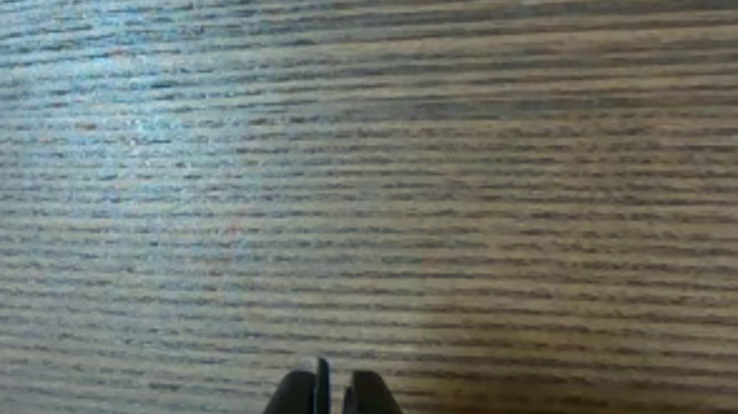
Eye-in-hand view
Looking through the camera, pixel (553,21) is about 10.8 cm away.
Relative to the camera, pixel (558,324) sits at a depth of 11.3 cm.
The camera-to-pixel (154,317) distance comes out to 12.8 cm.
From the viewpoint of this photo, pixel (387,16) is 11.3 cm away.
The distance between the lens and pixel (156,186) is 12.5 cm.
